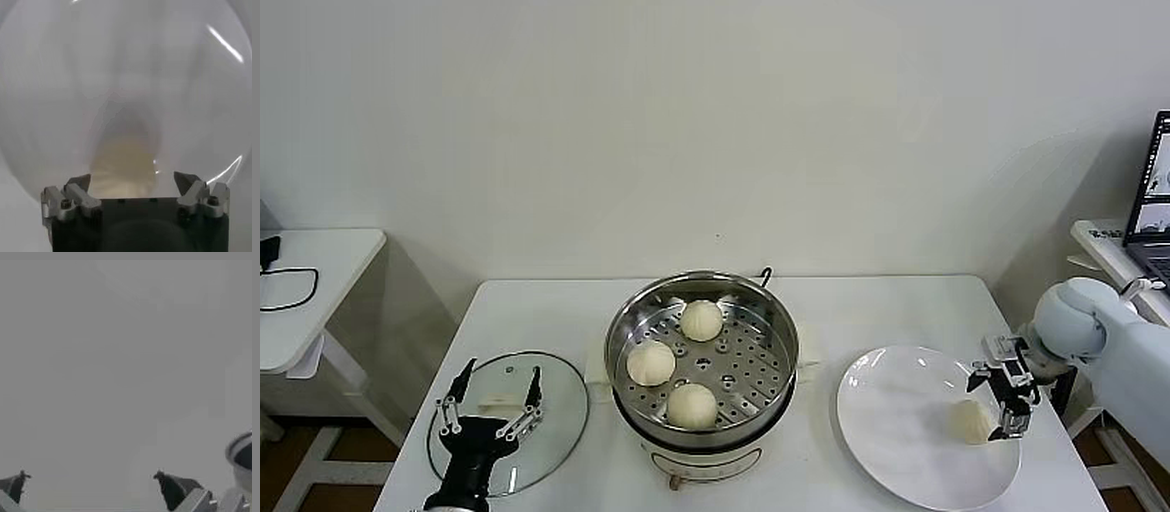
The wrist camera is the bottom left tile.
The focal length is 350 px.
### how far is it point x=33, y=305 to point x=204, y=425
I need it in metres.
0.362 m.

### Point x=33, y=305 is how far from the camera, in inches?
23.1 in.

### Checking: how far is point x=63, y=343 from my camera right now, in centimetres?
59.9 cm.

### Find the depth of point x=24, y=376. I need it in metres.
0.596 m.

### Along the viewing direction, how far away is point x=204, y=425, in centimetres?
63.8 cm.

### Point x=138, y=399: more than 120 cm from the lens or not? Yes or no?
No.

